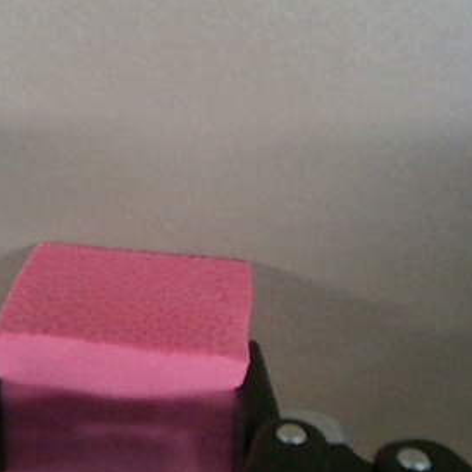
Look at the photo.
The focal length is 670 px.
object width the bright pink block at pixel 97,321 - 5.5 cm
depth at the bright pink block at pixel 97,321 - 14.7 cm
